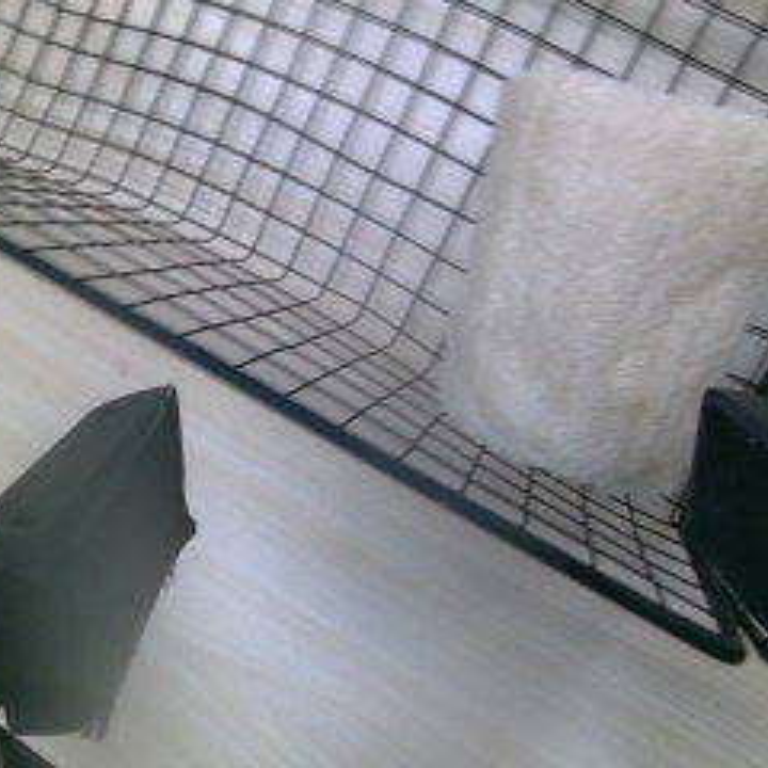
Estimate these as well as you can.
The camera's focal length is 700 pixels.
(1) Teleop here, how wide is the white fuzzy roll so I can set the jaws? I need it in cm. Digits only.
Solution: 5.6
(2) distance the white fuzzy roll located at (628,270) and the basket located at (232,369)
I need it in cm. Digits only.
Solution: 7.7
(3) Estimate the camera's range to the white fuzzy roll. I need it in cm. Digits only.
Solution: 12.7
